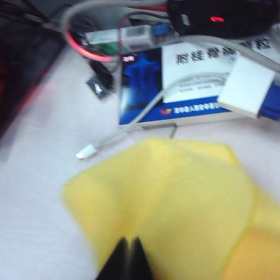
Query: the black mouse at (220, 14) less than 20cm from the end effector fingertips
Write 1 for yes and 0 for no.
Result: 0
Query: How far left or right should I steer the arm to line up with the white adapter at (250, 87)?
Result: 97mm right
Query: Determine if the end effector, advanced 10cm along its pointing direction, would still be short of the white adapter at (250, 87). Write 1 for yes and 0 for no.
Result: 1
